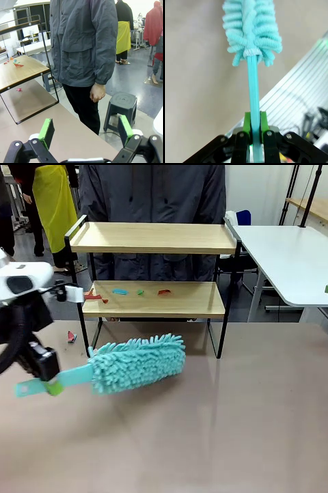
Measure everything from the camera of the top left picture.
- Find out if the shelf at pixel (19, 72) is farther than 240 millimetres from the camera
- Yes
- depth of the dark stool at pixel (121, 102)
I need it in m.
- It's 1.150 metres away.
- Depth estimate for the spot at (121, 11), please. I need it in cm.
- Depth: 227.4 centimetres.
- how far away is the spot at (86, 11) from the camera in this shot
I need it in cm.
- Depth: 49.7 centimetres.
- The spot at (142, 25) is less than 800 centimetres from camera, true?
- Yes
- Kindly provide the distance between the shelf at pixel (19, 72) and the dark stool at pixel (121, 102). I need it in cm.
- That's roughly 98.0 centimetres.
